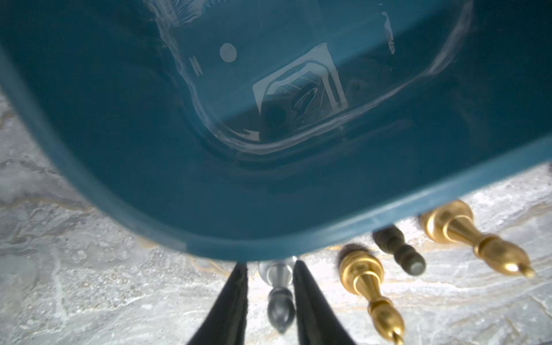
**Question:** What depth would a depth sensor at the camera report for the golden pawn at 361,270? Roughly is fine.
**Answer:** 11 cm

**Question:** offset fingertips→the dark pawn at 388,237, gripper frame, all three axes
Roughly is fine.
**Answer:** right 7 cm, up 0 cm and forward 2 cm

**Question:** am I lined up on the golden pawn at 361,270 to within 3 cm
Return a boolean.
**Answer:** false

